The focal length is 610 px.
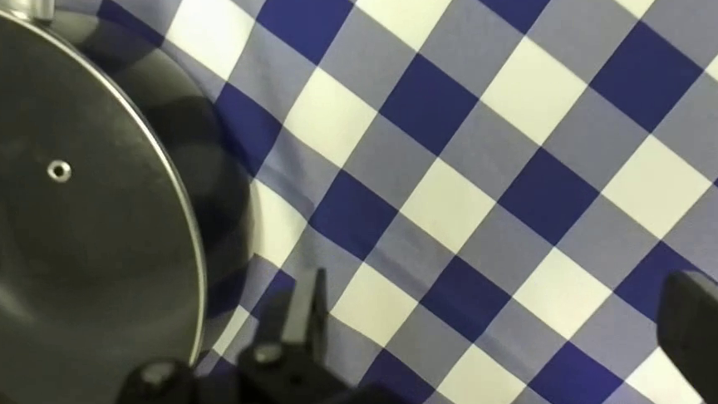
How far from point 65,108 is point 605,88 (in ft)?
0.916

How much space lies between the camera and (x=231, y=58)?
376mm

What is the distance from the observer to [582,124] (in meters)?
0.346

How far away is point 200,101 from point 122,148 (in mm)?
88

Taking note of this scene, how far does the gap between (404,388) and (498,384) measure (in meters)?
0.063

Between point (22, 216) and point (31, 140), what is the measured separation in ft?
0.130

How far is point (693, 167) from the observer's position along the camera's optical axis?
340 mm

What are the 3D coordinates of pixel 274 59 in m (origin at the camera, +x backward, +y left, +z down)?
(-0.371, 0.050, -0.085)

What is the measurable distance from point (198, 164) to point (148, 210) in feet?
0.145

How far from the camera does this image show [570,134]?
0.348 m

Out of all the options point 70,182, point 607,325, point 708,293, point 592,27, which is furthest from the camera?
point 607,325

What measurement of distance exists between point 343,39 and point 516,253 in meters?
0.166

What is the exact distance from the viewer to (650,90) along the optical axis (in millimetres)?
334

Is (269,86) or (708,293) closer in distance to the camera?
(708,293)

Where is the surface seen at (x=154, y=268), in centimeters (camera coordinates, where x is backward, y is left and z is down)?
(-30.8, 10.2, 3.3)

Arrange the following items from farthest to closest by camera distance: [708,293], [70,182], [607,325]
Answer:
[607,325] → [70,182] → [708,293]

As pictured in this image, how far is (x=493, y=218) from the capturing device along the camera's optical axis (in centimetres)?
36.9

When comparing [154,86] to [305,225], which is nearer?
[154,86]

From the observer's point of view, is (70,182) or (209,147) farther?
(209,147)

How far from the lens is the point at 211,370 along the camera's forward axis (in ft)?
1.442

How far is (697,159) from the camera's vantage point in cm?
33.8

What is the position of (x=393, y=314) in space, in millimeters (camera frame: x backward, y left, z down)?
(-400, -23, 75)

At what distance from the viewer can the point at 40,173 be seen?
0.990 ft
